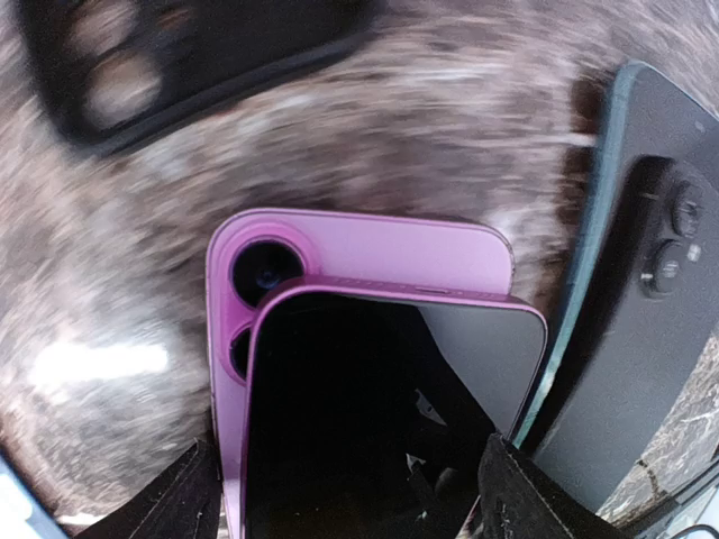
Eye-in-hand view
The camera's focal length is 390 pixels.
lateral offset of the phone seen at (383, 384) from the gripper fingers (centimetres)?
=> 0.7 centimetres to the right
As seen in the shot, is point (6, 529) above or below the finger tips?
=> below
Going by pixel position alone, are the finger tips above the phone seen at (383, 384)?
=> no
